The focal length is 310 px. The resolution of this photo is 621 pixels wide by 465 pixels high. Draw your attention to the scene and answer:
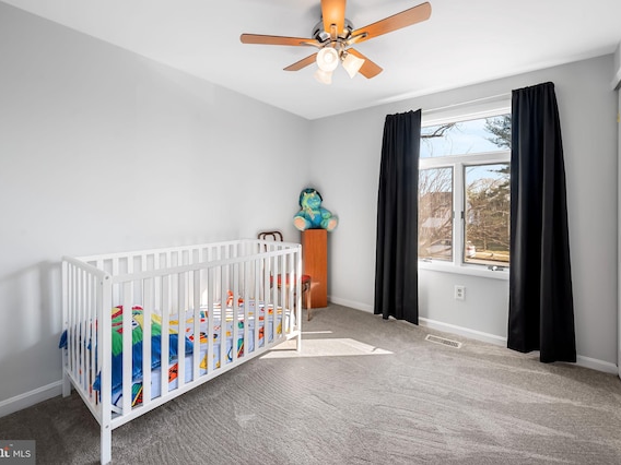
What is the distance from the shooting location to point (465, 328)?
2889mm

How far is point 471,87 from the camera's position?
9.13ft

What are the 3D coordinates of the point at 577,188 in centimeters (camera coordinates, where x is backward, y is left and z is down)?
(-232, -197, -33)

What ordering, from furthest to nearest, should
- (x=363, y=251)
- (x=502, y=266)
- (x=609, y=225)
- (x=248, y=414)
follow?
(x=363, y=251) → (x=502, y=266) → (x=609, y=225) → (x=248, y=414)

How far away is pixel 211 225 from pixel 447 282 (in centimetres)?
228

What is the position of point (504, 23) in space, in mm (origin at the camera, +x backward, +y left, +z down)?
(-1897, -1170, -1262)

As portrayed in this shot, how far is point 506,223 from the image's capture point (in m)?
2.75

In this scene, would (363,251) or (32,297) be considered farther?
(363,251)

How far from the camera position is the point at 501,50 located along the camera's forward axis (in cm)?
221

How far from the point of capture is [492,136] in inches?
110

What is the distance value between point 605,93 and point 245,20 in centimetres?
251

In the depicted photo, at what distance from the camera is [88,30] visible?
6.53 feet

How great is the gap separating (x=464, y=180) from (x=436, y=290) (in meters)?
1.08

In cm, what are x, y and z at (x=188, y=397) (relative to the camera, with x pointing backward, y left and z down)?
(-192, 75, 101)

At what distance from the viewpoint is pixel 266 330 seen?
7.28 ft

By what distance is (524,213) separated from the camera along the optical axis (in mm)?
2429

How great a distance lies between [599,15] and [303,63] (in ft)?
5.67

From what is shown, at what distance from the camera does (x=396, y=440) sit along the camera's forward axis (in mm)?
1579

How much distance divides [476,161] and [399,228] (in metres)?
0.90

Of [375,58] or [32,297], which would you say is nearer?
[32,297]

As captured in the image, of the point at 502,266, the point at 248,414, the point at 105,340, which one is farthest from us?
the point at 502,266

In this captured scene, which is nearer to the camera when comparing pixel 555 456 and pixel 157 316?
pixel 555 456

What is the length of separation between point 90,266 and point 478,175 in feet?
9.88
